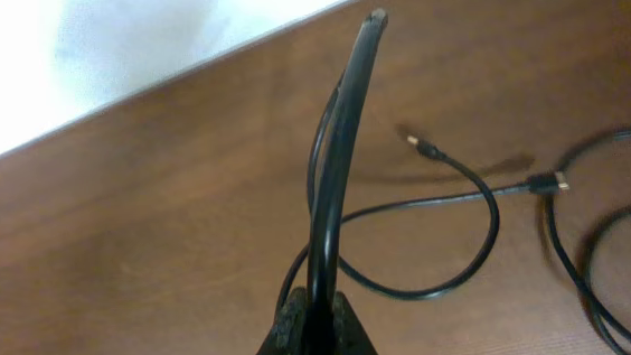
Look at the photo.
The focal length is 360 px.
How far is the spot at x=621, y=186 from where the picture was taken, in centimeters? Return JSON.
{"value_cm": 28.9}
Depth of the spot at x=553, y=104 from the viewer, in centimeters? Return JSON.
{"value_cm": 31.2}
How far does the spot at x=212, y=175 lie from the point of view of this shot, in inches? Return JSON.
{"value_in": 15.7}
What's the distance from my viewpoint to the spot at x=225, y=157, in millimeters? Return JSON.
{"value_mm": 396}
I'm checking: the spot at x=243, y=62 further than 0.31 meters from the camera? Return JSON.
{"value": true}
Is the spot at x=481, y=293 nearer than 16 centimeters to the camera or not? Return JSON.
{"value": false}
